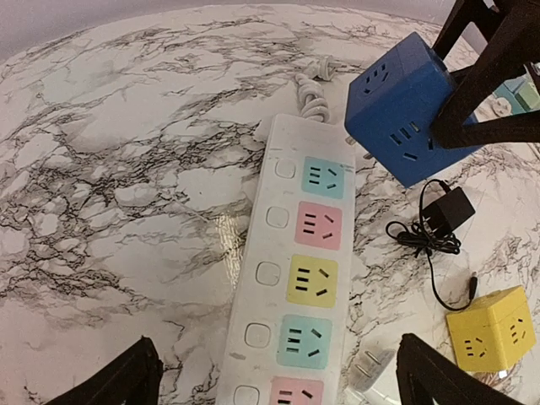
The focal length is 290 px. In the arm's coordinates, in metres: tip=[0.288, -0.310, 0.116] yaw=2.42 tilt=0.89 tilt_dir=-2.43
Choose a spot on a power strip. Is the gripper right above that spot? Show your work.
Power strip: at (283, 350)
Going straight down, the gripper lands at: (257, 347)
Error right in the picture: about 0.017 m
Error up in the picture: about -0.002 m
Picture right, in the arm's axes = (cos(yaw), sin(yaw)) = (cos(2.42), sin(2.42)) = (-0.751, 0.661)
Picture up, in the arm's axes = (-sin(yaw), cos(yaw)) = (-0.661, -0.751)
Move = error right * picture right + error up * picture up = 0.017 * (-0.751, 0.661) + (-0.002) * (-0.661, -0.751) = (-0.011, 0.013) m
New position = tip + move = (0.288, -0.310) + (-0.011, 0.013) = (0.277, -0.297) m
Distance to move = sqrt((-0.011)^2 + 0.013^2) = 0.017 m
Lined up (within 0.02 m)? 0.017 < 0.02, so yes
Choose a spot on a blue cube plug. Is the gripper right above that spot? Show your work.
Blue cube plug: at (396, 99)
Going straight down, the gripper lands at: (257, 347)
Error right in the picture: about 0.054 m
Error up in the picture: about 0.106 m
Picture right, in the arm's axes = (cos(yaw), sin(yaw)) = (cos(2.42), sin(2.42)) = (-0.751, 0.661)
Picture up, in the arm's axes = (-sin(yaw), cos(yaw)) = (-0.661, -0.751)
Move = error right * picture right + error up * picture up = 0.054 * (-0.751, 0.661) + 0.106 * (-0.661, -0.751) = (-0.111, -0.044) m
New position = tip + move = (0.288, -0.310) + (-0.111, -0.044) = (0.177, -0.354) m
Distance to move = sqrt((-0.111)^2 + (-0.044)^2) = 0.119 m
Lined up (within 0.02 m)? 0.119 >= 0.02, so no
